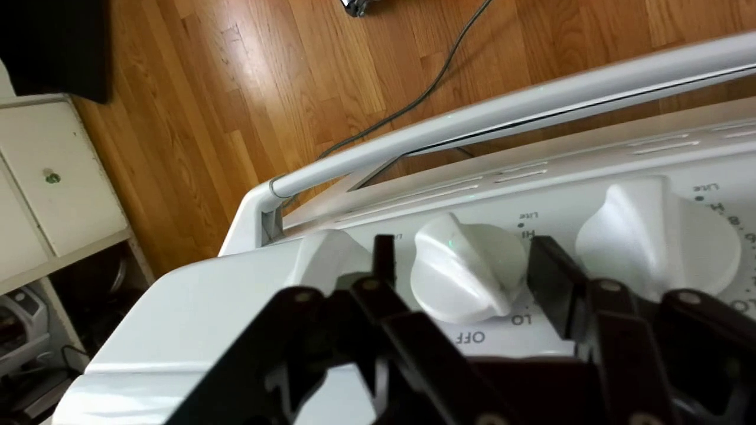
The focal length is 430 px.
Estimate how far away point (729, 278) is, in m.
0.141
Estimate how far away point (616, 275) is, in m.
0.152
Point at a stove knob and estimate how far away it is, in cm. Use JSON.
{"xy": [471, 261], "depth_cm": 17.1}
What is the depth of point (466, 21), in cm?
98.3
